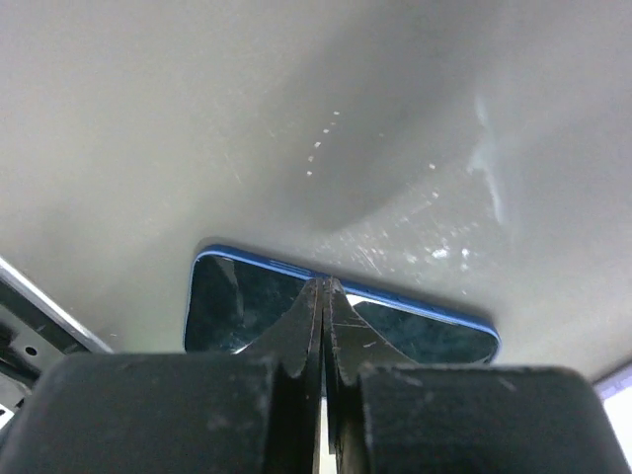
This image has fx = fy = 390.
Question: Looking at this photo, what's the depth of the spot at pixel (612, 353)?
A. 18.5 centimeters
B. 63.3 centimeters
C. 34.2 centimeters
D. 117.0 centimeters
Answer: A

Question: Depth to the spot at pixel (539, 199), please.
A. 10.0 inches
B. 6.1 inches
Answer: B

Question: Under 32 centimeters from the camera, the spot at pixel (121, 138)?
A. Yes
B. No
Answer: A

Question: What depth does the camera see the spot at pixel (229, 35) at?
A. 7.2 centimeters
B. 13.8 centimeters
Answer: B

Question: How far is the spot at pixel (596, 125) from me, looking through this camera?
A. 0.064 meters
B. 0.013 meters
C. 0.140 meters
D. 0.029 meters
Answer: C

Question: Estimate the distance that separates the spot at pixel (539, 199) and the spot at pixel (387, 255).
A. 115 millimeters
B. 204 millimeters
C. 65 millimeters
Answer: C

